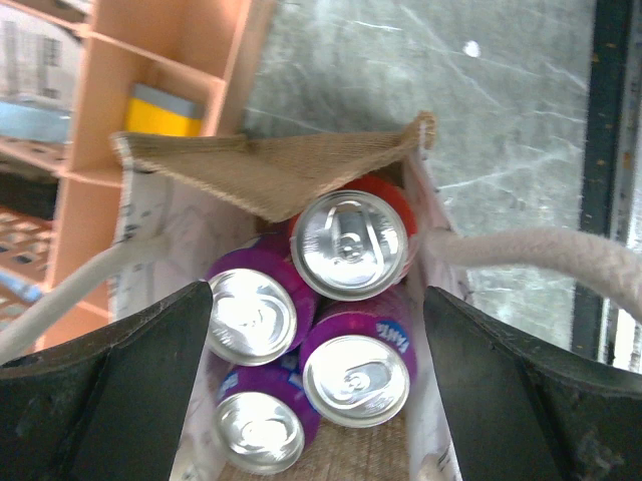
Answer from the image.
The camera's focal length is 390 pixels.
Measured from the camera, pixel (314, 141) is 28 cm away.
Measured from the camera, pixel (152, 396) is 10 cm away.
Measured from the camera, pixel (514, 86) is 26 cm away.
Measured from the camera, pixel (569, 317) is 29 cm away.
